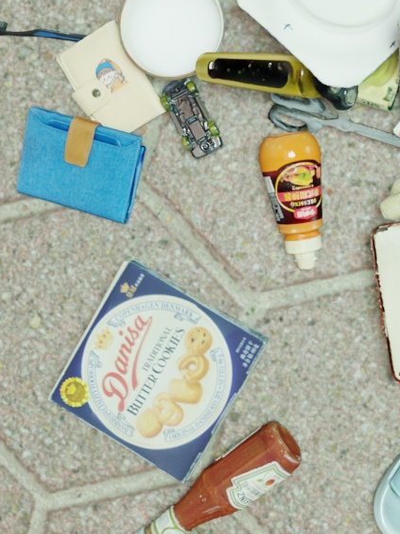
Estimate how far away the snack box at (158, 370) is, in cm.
94.8
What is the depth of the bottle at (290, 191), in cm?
92.6
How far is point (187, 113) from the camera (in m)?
0.925
